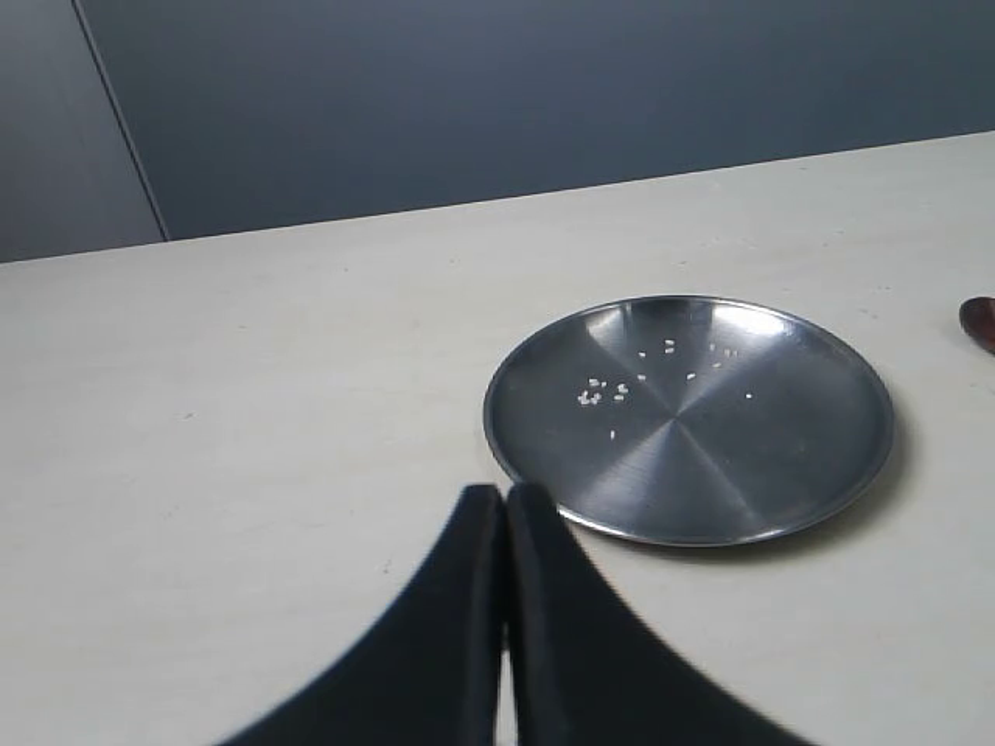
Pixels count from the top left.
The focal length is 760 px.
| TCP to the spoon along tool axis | 316 millimetres |
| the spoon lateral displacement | right by 274 millimetres |
